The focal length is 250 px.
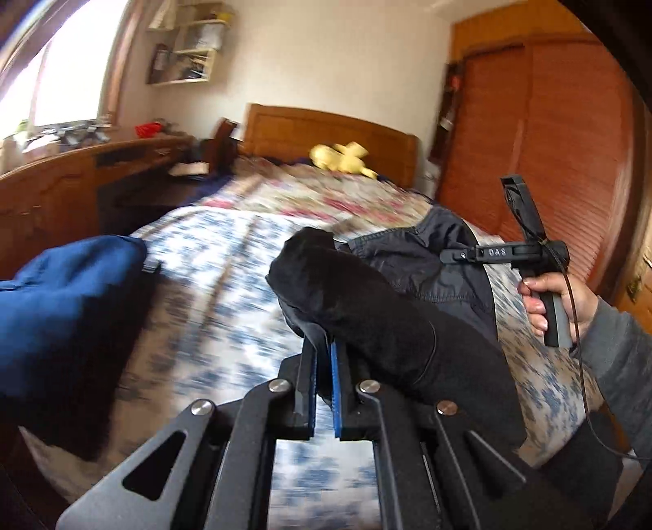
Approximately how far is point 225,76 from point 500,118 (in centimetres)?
199.7

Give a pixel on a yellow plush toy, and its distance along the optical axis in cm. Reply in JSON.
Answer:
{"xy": [342, 159], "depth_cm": 170.0}

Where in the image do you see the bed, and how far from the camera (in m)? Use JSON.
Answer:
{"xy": [228, 285], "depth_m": 0.422}

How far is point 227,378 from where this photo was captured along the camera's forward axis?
0.818ft

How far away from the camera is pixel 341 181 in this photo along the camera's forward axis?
1.55m

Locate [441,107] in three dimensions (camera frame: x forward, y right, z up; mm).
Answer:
(1685, 1041, 1460)

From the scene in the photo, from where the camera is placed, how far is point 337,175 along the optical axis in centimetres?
160.3

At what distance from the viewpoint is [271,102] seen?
5.305 feet

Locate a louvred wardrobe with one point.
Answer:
(550,143)

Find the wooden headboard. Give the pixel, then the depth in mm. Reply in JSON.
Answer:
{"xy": [326, 131], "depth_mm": 1732}

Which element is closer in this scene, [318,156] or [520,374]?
[520,374]

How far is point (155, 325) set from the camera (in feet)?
0.96

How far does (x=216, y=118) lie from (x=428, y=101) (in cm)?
180.9

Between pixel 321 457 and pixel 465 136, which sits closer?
pixel 321 457

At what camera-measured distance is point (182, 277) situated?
41.3 cm

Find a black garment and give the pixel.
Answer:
[367, 294]

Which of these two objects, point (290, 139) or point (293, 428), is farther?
point (290, 139)

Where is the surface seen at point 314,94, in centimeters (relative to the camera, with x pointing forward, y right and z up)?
(162.6, -7.6, 140.7)

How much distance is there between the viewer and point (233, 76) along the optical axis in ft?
4.70

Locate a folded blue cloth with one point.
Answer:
[61, 294]

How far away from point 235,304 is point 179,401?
0.19 metres

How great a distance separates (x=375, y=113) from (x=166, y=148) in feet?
5.32

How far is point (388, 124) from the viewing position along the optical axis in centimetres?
180.9
